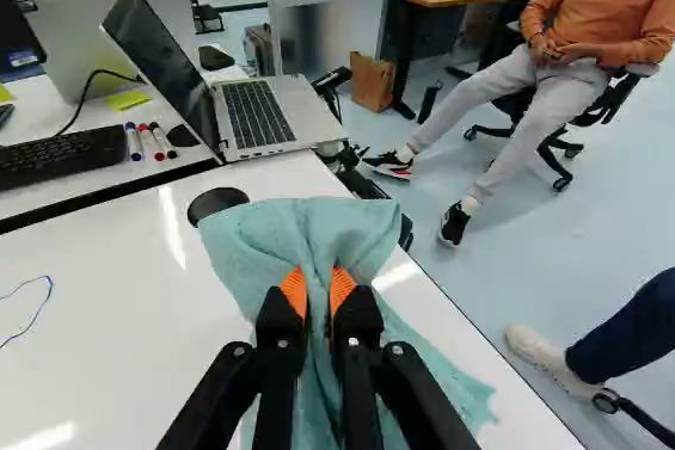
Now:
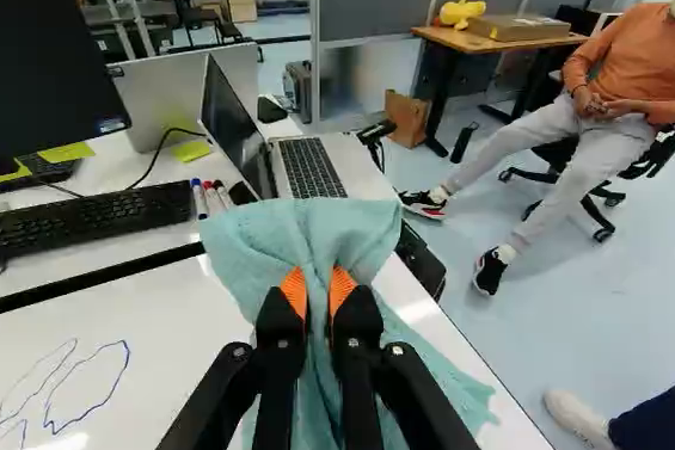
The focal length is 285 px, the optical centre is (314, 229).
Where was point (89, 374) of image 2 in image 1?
[9, 308]
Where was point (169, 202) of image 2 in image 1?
[98, 144]
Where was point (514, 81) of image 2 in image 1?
[478, 41]
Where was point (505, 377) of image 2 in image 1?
[470, 319]
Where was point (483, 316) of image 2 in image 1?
[449, 265]
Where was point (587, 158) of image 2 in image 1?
[543, 105]
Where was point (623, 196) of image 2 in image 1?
[581, 147]
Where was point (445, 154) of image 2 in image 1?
[412, 116]
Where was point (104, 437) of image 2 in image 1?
[23, 362]
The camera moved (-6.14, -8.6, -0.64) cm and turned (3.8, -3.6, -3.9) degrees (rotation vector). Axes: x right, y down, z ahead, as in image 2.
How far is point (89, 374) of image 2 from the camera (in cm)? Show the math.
In image 1: (9, 308)
Lens distortion: too large to triangulate
Depth ≈ 33.6 cm
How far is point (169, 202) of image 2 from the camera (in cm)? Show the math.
In image 1: (98, 144)
Lens distortion: small
Corrected for the turn = (98, 144) rotated by (-3.8, 3.6, 3.9) degrees = (134, 154)
Parallax in y = 154 − 202 = -48 px
Pixels from centre = 154 − 229 = -75 px
Depth = (focal length × move down − pixels from centre × move ahead) / parallax = (285 × (-8.6) − (-75) × (-0.64)) / (-48) = (-2451 − 48) / (-48) = -2499 / (-48) = 52.1 cm
